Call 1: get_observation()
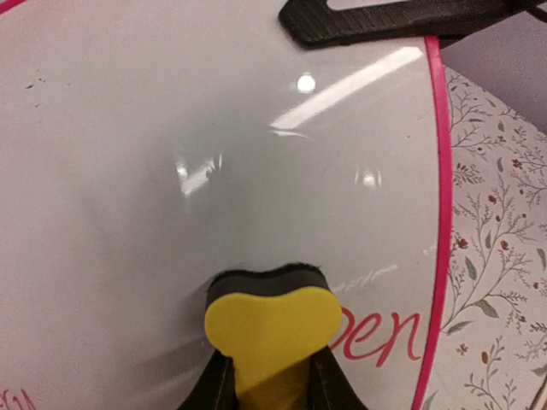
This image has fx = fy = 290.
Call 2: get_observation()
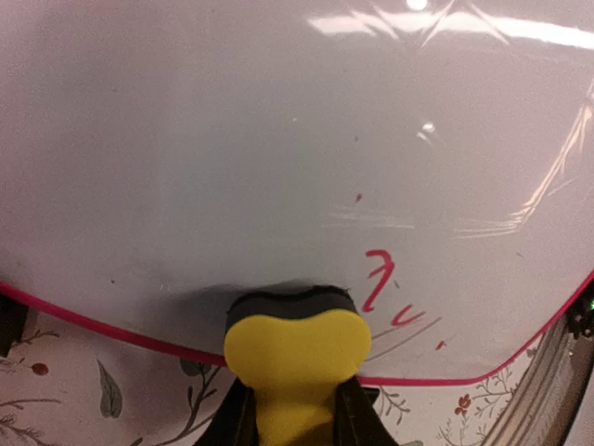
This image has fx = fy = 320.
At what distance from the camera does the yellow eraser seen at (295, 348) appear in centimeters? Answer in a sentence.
That's 7.5 cm.
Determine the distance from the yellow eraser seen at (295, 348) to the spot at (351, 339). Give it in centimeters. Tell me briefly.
1.4 cm
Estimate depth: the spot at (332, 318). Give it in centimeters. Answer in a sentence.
The spot at (332, 318) sits about 7.5 cm away.
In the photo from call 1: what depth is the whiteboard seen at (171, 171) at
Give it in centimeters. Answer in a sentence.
The whiteboard seen at (171, 171) sits about 8.5 cm away.
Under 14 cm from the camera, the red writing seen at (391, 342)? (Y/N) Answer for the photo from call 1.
Y
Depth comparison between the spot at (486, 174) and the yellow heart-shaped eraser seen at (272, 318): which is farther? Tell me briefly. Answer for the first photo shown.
The spot at (486, 174), I'd say.
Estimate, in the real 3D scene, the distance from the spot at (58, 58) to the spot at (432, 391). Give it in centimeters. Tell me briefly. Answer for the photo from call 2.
About 24.0 cm.
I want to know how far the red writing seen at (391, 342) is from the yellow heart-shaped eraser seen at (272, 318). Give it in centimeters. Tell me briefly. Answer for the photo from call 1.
Approximately 6.2 cm.
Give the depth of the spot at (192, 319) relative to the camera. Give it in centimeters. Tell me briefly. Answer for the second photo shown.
9.7 cm or so.
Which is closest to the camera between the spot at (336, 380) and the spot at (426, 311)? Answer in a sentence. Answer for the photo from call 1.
The spot at (336, 380) is the nearer one.
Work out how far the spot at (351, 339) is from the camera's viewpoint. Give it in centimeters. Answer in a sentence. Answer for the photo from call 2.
Its depth is about 7.7 cm.
